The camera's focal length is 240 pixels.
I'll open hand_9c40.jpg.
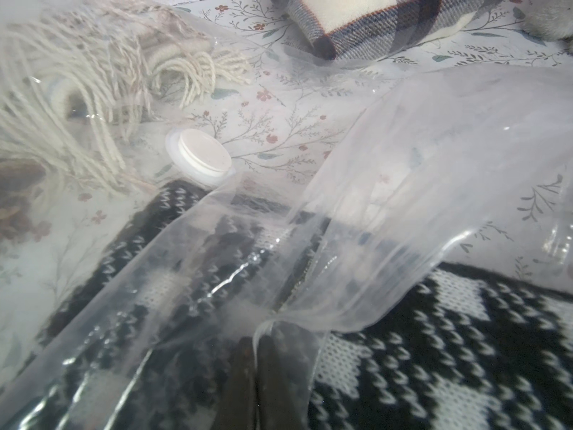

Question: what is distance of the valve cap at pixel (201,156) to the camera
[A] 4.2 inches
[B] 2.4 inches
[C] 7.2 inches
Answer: [C]

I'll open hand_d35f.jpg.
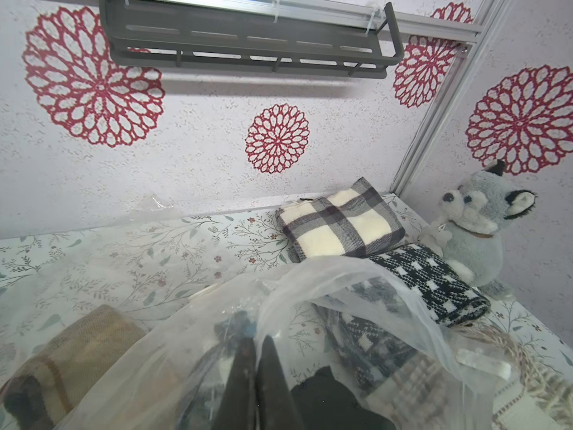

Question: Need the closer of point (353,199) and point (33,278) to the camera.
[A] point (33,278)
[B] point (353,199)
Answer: [A]

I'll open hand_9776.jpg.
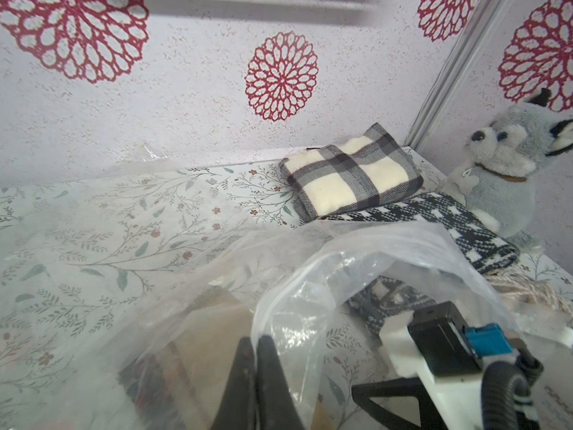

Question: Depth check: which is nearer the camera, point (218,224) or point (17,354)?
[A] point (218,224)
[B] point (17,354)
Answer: [B]

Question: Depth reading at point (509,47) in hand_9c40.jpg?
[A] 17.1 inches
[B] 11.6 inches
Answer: [B]

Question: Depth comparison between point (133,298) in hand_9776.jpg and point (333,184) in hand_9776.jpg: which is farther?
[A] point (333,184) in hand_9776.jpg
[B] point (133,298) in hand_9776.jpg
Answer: [A]

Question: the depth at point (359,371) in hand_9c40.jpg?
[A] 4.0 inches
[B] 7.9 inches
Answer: [A]

